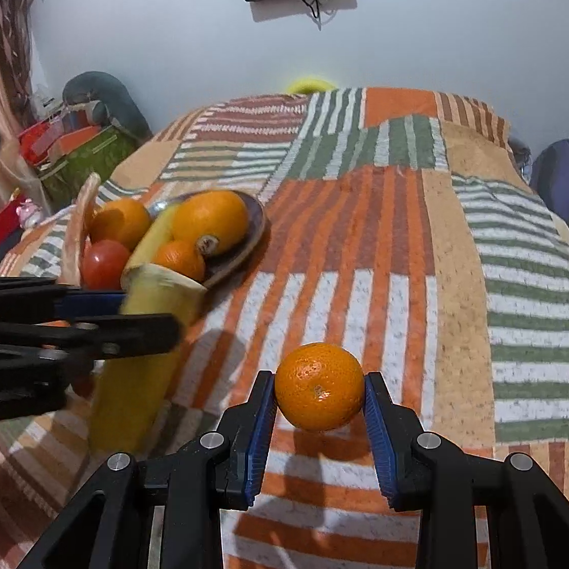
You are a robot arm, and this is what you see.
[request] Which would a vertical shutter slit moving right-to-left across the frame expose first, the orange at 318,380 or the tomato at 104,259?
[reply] the orange
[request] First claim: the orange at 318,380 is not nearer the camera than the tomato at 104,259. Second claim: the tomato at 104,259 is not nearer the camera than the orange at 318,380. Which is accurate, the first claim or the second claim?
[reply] the second claim
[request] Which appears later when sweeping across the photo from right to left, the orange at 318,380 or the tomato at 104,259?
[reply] the tomato
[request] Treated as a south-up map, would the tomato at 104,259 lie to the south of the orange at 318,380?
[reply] yes
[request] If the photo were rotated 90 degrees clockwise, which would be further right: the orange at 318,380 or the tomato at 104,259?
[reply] the tomato
